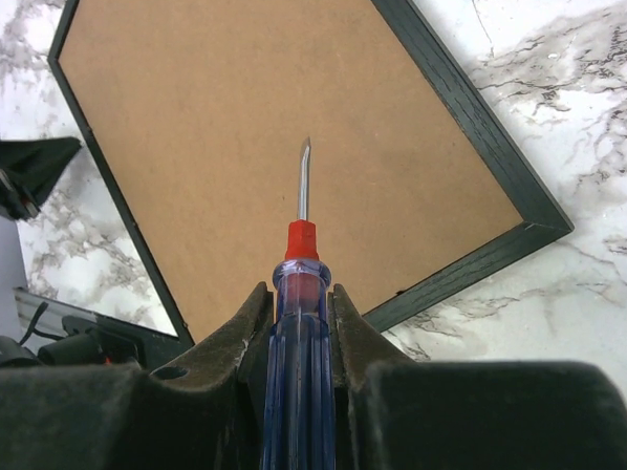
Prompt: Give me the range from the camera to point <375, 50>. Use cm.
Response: 23.8 centimetres

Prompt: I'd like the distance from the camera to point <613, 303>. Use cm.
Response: 19.3 centimetres

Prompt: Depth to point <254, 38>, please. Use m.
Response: 0.290 metres

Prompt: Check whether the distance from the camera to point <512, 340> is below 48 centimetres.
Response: yes

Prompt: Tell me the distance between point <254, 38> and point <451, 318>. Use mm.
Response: 231 millimetres

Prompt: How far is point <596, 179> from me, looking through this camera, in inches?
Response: 7.5 inches

